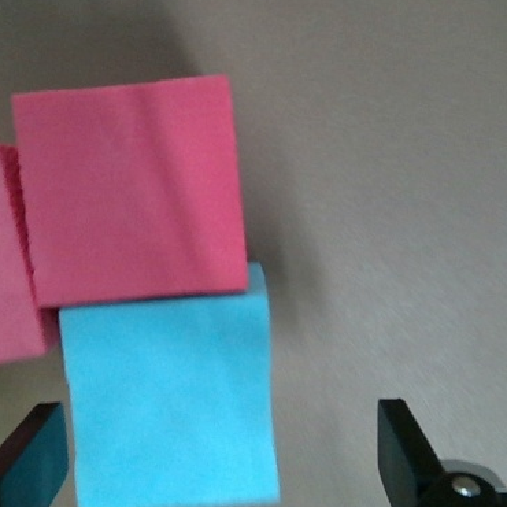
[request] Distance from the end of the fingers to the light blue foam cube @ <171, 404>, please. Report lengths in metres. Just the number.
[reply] 0.021
